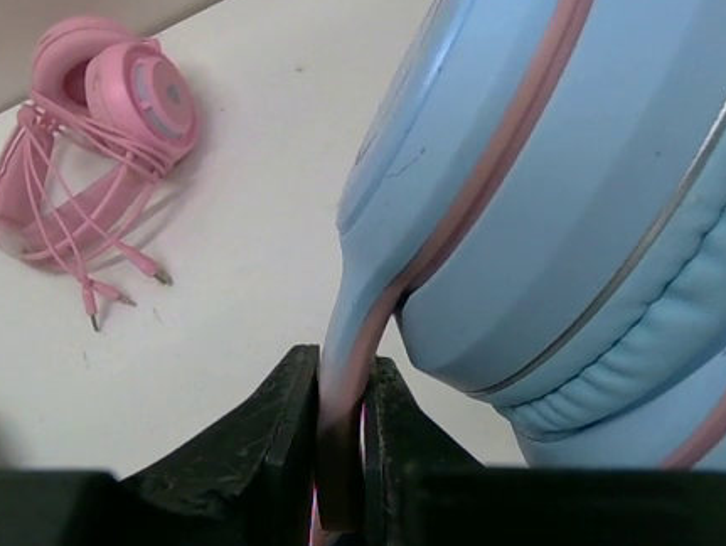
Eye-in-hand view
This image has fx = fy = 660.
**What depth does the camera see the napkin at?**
I can't spot any napkin.

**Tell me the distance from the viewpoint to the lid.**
I don't see the lid anywhere in the frame.

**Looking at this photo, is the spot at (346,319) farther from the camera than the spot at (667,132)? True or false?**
True

